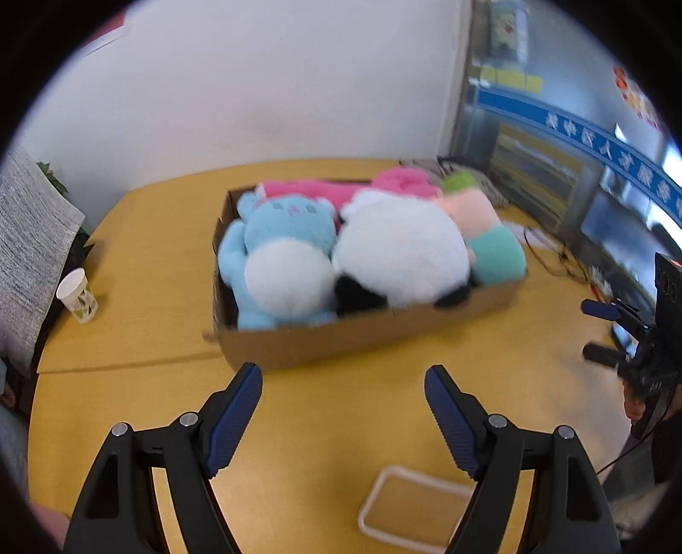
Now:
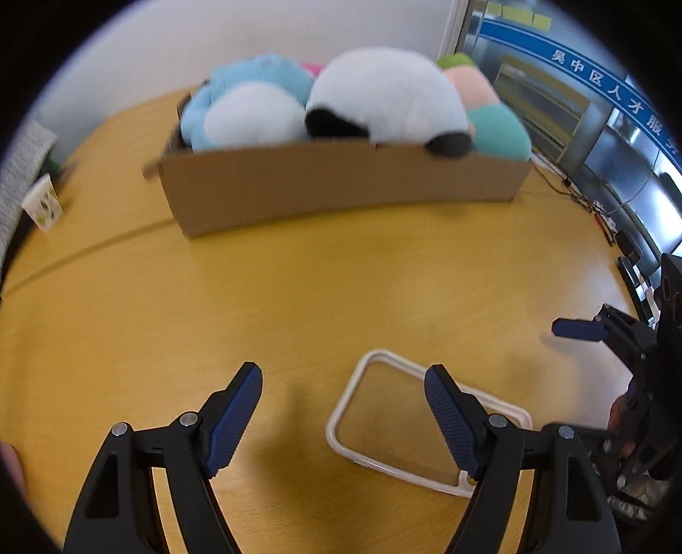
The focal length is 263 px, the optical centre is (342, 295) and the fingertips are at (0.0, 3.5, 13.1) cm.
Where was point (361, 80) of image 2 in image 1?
[380, 253]
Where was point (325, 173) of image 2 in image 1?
[352, 334]
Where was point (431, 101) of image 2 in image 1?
[439, 265]
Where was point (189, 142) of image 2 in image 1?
[230, 287]
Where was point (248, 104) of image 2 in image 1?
[283, 268]
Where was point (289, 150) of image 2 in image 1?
[322, 328]
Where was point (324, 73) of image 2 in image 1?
[346, 233]
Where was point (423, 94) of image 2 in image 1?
[431, 260]
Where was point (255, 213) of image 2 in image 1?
[293, 360]
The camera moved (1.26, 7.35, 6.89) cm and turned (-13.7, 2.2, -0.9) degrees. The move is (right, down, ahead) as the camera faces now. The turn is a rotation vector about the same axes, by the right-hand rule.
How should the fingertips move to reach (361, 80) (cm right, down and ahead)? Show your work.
In image 1: (380, 253)
Lens distortion: too large to triangulate
Estimated depth ≈ 15.4 cm
Right of the camera ≈ 1.5 cm
Down from the camera ≈ -16.8 cm
Offset = (right, down, depth) − fingertips = (1.5, -16.8, 15.4) − (0.0, 3.5, 13.1) = (1.5, -20.3, 2.3) cm
Between the fingers? no
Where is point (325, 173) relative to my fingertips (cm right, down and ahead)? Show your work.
In image 1: (352, 334)
Lens distortion: too large to triangulate
Estimated depth ≈ 19.1 cm
Right of the camera ≈ -1.3 cm
Down from the camera ≈ -9.6 cm
Offset = (right, down, depth) − fingertips = (-1.3, -9.6, 19.1) − (0.0, 3.5, 13.1) = (-1.3, -13.1, 6.0) cm
Between the fingers? no
